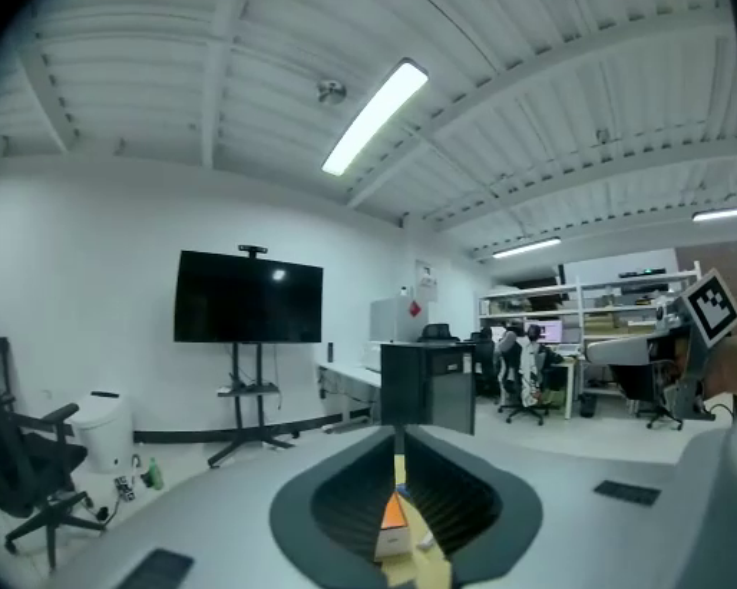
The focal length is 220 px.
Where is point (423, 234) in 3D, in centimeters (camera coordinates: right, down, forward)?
(127.8, -145.6, 498.6)

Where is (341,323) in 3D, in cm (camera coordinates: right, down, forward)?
(-45.2, 47.9, 364.8)

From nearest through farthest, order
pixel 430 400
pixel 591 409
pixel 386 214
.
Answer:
pixel 430 400
pixel 591 409
pixel 386 214

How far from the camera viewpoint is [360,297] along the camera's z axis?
12.991ft

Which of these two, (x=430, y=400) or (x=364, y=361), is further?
(x=364, y=361)

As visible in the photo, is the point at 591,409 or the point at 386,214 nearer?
the point at 591,409

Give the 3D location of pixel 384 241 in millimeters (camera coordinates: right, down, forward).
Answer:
(332, -1124, 4543)

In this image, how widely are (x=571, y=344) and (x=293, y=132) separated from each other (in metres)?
6.21

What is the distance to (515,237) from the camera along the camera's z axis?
547.2cm

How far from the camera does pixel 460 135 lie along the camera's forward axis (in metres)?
2.56

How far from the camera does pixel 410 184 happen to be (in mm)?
3824

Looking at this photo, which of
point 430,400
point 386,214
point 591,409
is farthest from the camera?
point 386,214

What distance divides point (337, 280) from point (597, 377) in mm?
6897

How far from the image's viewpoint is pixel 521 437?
226.8cm

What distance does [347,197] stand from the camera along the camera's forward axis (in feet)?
13.78

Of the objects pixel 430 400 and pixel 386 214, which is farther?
pixel 386 214

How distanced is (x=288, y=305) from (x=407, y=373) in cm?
182.5

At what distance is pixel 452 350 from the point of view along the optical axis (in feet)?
4.10

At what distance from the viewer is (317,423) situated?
9.955 feet

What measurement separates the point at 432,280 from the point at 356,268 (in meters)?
1.89

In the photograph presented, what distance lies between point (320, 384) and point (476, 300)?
204.02 inches

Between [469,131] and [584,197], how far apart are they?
322.2 cm

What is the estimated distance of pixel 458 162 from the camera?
10.175ft
